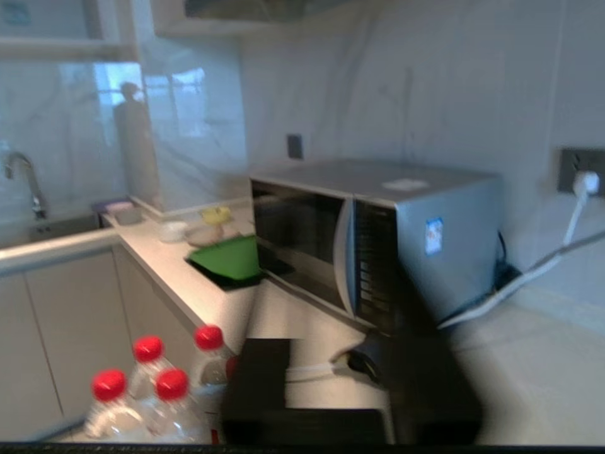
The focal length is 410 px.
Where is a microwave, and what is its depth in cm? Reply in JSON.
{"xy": [353, 215], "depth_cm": 72.4}
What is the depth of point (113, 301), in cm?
145.3
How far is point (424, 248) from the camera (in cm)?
70.7
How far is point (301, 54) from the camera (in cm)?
124.7
